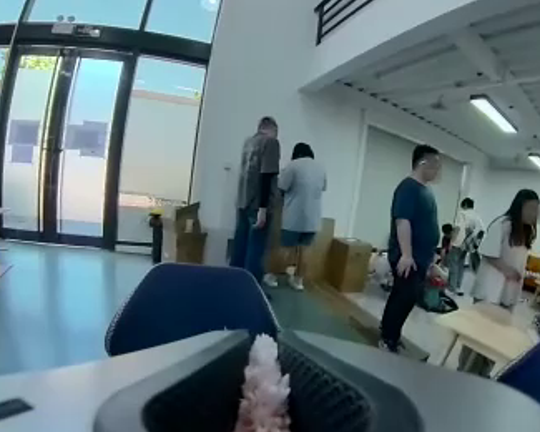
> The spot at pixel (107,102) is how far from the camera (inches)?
102.8 inches
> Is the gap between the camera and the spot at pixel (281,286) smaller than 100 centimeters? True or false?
false
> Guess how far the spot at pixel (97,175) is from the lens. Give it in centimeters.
272.7 centimeters
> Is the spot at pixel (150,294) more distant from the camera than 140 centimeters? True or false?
false
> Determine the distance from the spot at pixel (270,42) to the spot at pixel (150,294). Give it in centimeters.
345.6 centimeters
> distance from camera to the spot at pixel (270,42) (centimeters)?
295.0 centimeters
